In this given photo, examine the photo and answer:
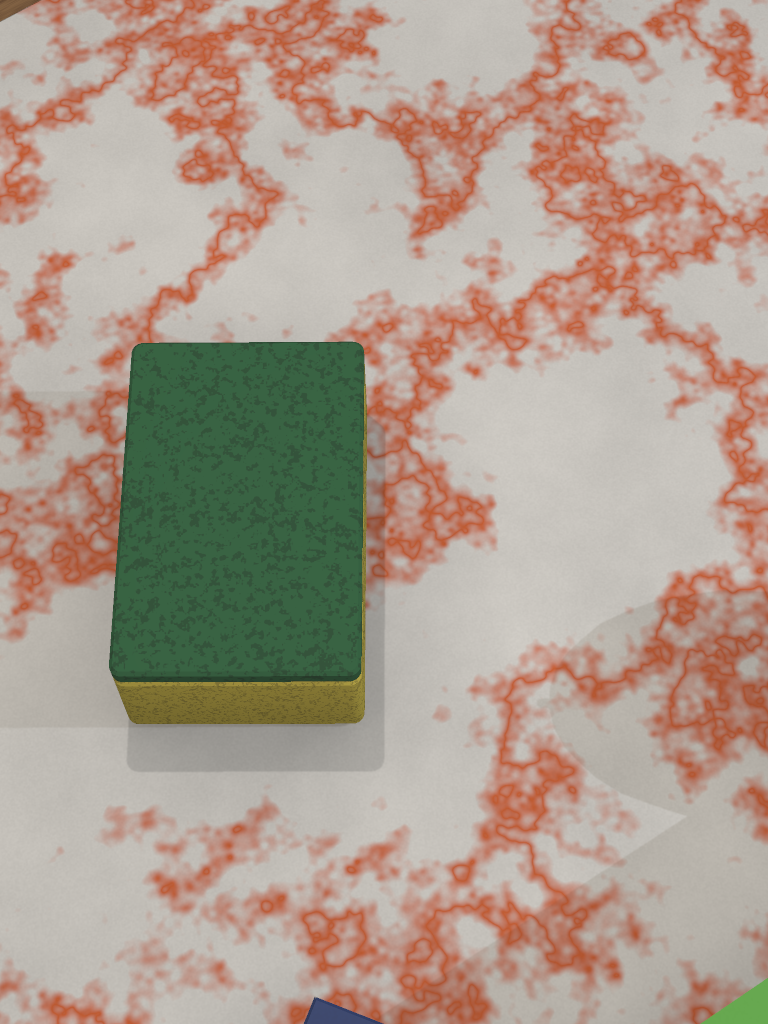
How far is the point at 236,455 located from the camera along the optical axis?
52.1 centimetres

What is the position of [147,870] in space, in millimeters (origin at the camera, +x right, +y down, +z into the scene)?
(-64, 97, 510)

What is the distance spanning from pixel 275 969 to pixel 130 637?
3.76 inches

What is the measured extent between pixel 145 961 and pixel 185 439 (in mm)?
141

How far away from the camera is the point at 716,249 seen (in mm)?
596

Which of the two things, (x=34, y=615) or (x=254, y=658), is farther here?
(x=34, y=615)

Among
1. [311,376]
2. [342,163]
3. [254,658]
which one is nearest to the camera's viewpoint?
[254,658]

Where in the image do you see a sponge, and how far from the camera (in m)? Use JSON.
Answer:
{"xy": [243, 535], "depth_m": 0.510}

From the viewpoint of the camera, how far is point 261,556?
50.7 cm

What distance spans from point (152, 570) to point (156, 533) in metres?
0.011

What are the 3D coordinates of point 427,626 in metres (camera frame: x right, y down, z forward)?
(0.012, 0.033, 0.540)

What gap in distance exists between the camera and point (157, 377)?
0.532 meters

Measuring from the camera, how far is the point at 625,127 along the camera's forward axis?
61.7cm

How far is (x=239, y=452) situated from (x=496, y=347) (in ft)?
0.332

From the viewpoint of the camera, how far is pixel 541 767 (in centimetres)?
52.1

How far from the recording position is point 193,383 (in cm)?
53.1

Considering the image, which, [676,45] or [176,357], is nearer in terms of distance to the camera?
[176,357]

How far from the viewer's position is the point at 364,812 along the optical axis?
516mm
